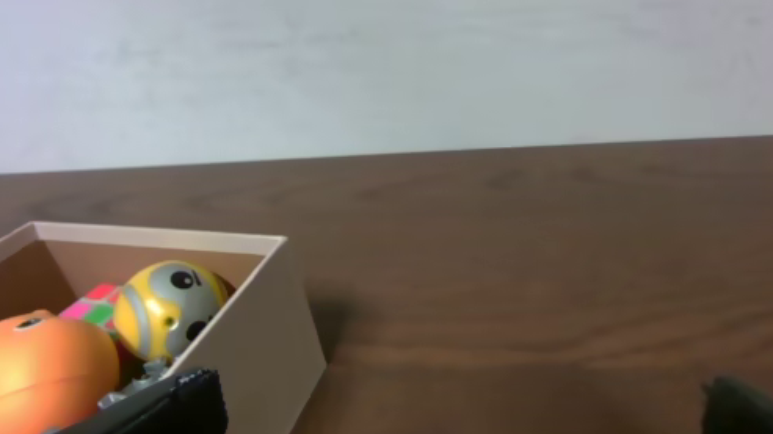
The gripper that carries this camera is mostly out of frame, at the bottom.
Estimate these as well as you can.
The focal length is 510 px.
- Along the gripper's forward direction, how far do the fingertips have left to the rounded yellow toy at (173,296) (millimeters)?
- Roughly 159 mm
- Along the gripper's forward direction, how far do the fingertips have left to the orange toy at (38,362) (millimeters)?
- Roughly 110 mm
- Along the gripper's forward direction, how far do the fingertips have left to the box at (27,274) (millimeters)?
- Roughly 193 mm
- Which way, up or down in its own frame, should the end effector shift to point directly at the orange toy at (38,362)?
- Down
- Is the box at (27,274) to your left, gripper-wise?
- Yes
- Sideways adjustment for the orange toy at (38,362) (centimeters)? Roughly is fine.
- 19 cm to the left
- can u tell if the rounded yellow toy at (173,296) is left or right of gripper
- Left
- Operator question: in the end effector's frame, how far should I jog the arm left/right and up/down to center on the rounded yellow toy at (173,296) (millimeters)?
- 153 mm to the left, 76 mm down
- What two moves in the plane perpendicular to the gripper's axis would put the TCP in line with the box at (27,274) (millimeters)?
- 263 mm to the left, 83 mm down
